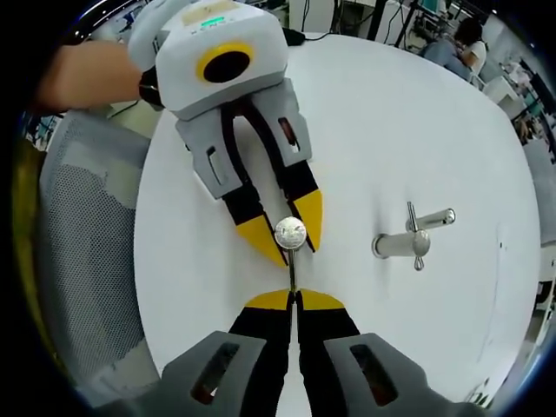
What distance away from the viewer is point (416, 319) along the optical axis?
0.15m

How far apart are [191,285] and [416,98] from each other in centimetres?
42.5

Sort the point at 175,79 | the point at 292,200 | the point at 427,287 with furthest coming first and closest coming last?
the point at 427,287
the point at 292,200
the point at 175,79

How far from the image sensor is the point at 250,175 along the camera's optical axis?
0.19 meters

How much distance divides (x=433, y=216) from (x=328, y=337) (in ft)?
0.47

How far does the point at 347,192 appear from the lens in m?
0.18

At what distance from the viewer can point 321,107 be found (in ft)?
0.68

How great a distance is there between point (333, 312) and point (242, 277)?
0.11 m

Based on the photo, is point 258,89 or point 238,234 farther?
point 238,234

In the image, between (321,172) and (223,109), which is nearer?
(223,109)

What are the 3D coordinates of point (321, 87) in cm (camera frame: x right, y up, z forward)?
(4.6, 17.3, 21.5)

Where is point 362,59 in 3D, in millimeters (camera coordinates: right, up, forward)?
(137, 282, 237)

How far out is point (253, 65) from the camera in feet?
0.22

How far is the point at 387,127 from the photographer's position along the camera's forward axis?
20.0 cm

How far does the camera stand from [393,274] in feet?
0.53

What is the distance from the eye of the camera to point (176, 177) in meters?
0.19

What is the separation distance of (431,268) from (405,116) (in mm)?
210

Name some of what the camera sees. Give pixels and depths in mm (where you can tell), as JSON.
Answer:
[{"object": "held steel pin", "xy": [290, 233], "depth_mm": 112}, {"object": "thin cotter pin", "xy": [292, 274]}]
